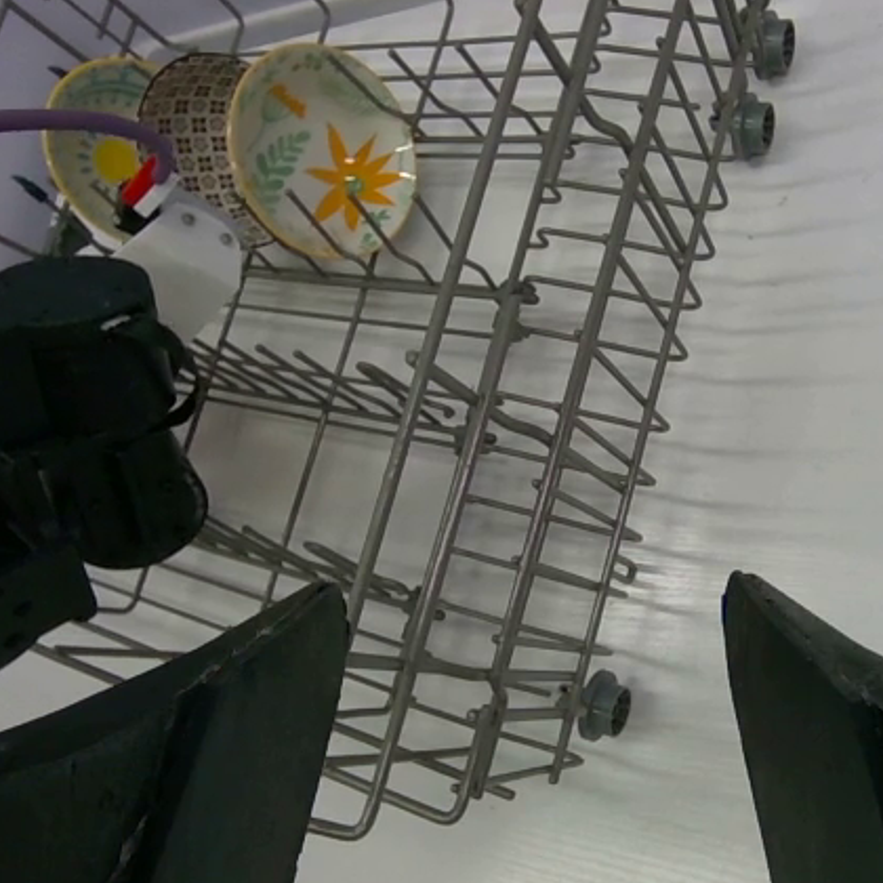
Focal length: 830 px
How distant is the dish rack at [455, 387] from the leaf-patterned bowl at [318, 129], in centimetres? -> 34.6 centimetres.
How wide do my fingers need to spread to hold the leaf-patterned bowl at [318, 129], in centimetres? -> 11.3 centimetres.
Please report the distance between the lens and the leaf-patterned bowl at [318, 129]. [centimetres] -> 51.9 centimetres.
